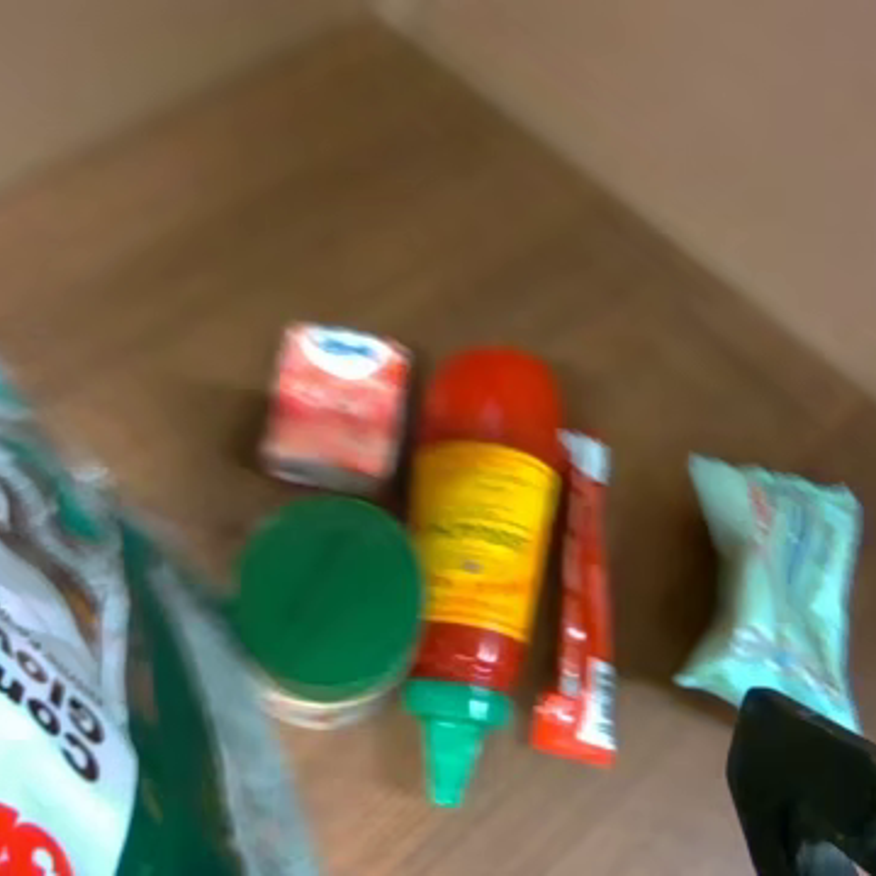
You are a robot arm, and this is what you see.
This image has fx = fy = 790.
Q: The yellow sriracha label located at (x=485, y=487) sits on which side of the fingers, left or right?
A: My answer: right.
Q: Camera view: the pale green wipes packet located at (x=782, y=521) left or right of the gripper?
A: The answer is right.
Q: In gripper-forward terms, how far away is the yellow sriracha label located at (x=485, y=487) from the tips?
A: Something like 212mm.
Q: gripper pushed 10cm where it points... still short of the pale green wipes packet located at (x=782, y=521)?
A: Yes
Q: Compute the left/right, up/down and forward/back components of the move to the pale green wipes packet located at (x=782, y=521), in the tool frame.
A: It's 184mm right, 103mm down and 222mm forward in the gripper's frame.
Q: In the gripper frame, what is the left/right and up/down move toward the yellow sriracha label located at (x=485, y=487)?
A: In the end effector's frame, pointing the fingers straight at the yellow sriracha label located at (x=485, y=487) calls for a shift of 53mm right and 81mm down.
